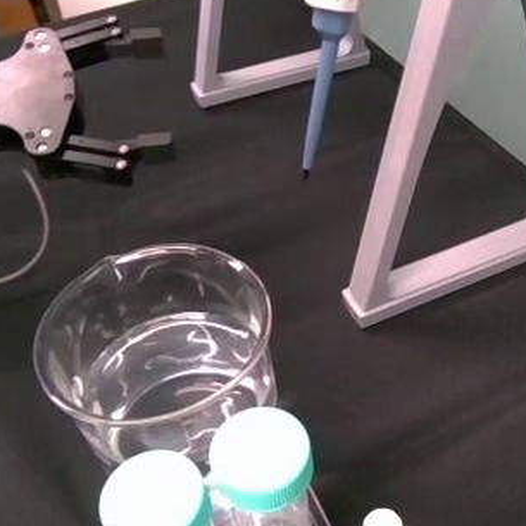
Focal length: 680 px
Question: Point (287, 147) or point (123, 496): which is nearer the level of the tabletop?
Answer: Point (287, 147).

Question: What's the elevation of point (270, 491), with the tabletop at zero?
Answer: Roughly 12.0 cm.

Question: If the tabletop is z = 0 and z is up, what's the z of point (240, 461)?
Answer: Roughly 12.2 cm.

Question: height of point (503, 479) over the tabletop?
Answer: Roughly 0.0 cm.

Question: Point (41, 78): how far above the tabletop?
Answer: Roughly 13.0 cm.

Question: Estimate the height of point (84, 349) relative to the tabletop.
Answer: Roughly 9.6 cm.

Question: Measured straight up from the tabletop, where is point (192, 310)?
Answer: Roughly 8.7 cm.

